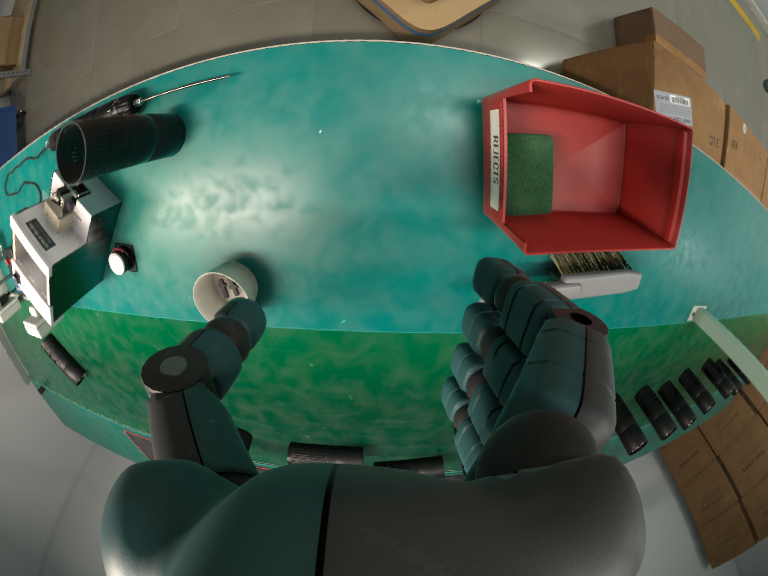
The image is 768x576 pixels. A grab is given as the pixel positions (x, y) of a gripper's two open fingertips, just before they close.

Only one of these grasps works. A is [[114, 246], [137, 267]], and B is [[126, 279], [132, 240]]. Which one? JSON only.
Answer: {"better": "B", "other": "blocked"}

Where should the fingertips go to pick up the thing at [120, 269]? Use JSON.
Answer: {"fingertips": [[123, 278], [127, 235]]}

